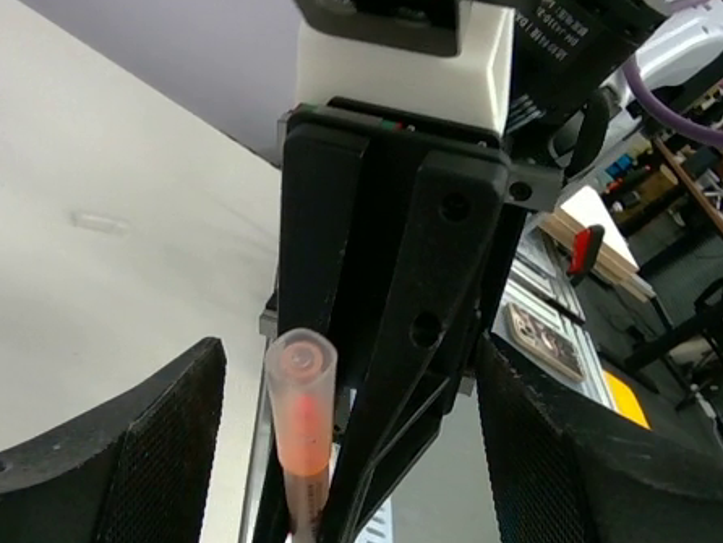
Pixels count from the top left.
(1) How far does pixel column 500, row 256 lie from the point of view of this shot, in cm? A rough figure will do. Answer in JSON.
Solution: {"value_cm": 19}
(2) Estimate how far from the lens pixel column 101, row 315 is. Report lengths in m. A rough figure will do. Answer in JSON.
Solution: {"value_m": 0.44}
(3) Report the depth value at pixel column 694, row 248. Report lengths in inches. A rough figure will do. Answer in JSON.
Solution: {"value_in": 162}
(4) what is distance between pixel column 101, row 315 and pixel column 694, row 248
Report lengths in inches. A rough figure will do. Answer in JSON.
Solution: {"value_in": 172}
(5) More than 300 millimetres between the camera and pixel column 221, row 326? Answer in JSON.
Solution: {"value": true}
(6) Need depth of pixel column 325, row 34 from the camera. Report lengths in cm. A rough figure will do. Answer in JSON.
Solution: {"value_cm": 17}
